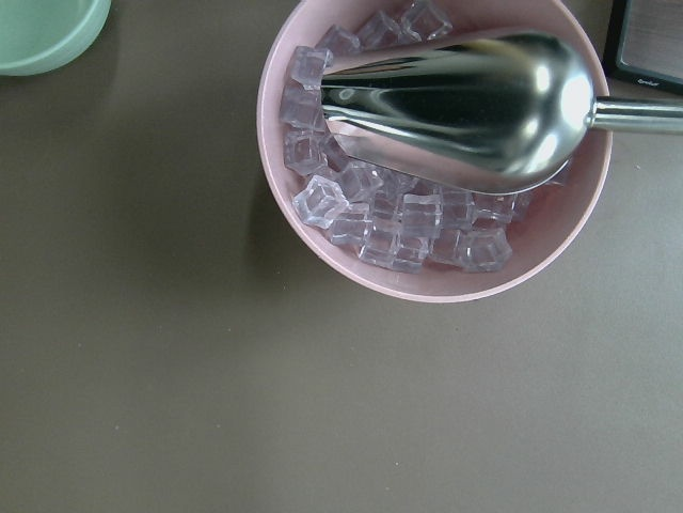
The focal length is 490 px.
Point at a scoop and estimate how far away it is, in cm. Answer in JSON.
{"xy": [487, 112], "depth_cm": 26.0}
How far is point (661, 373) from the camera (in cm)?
38.1
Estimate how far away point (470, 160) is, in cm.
27.0
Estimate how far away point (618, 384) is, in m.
0.38
